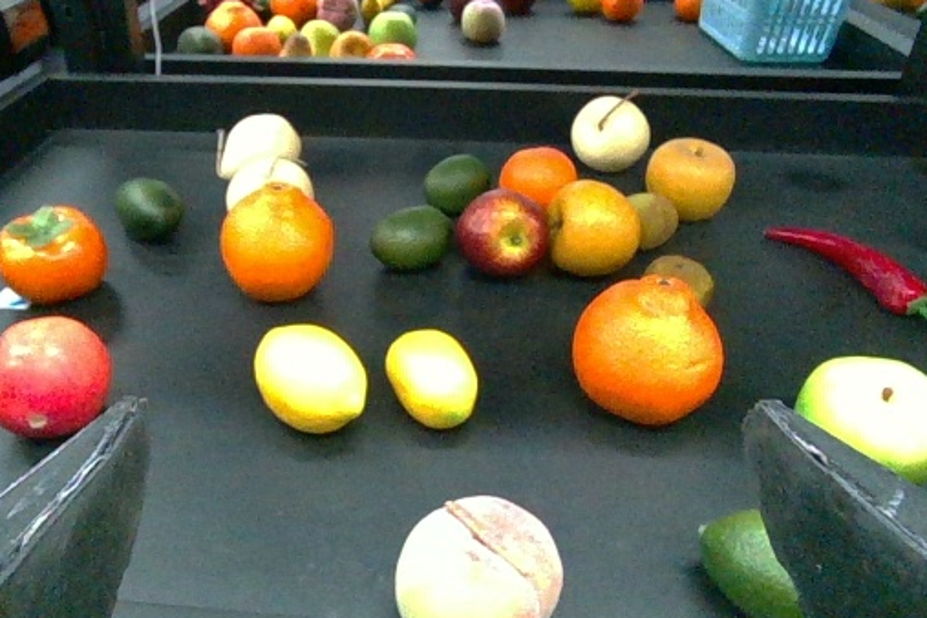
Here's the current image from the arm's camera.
Say whether the arm needs to shift left or right to align with the lemon @ (311, 377). Answer: left
Distance the end effector must still advance to come level with the lemon @ (311, 377)? Give it in meters. A rough figure will do. Answer: 0.31 m
